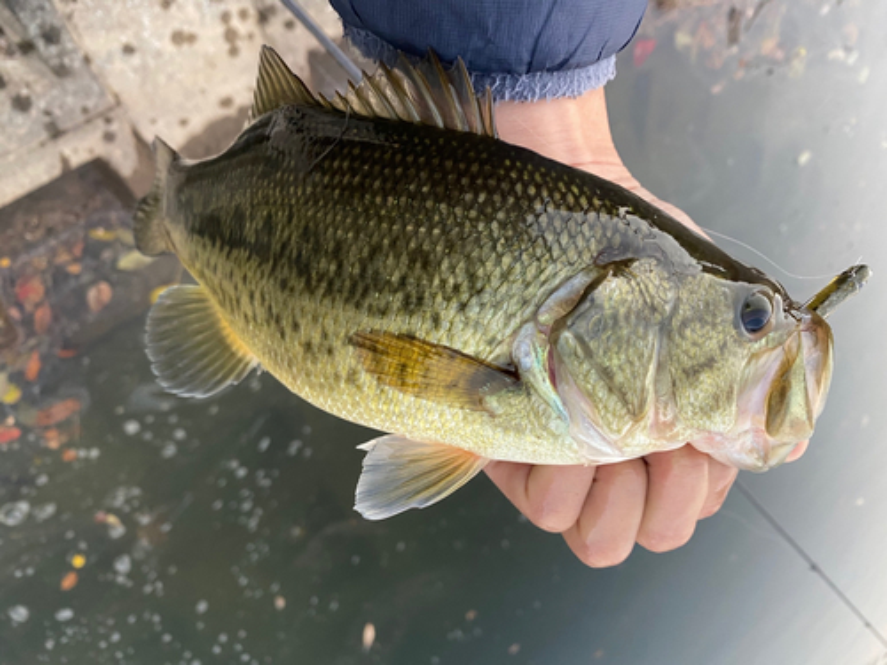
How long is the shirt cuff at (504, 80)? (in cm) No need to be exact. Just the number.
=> 10
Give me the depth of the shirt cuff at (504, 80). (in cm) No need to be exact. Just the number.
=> 24
